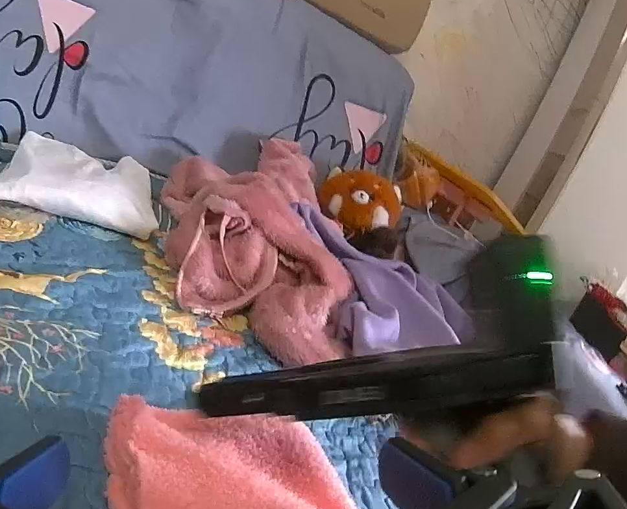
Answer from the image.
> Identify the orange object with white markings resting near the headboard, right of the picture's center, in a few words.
a red panda plush toy
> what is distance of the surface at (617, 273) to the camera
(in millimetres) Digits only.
1010
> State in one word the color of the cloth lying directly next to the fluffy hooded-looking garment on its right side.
purple
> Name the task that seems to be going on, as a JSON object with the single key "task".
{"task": "handling or folding laundry on a bed"}
